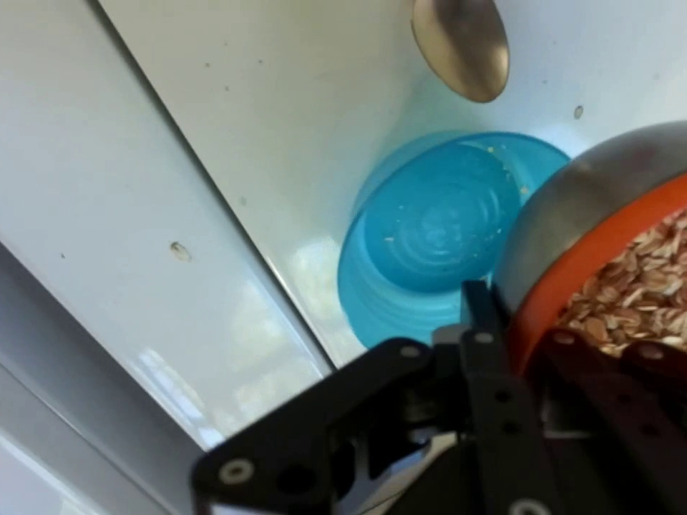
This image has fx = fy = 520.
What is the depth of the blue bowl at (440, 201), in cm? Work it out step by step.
Physical size ≈ 11.4 cm
Edge pixels: (355, 333), (494, 132)
Apparent size = √((494 - 355)² + (333 - 132)²) = 244 px
Distance from the camera = focal length · physical size / apparent size = 520 · 11.4 / 244 = 24.3 cm
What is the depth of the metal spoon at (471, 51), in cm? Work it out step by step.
Physical size ≈ 3.5 cm
Edge pixels: (421, 51), (508, 51)
Apparent size = 508 - 421 = 87 px
Distance from the camera = focal length · physical size / apparent size = 520 · 3.5 / 87 = 20.9 cm
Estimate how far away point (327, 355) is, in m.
0.297
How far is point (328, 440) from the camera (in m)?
0.093
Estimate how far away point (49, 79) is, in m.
0.193
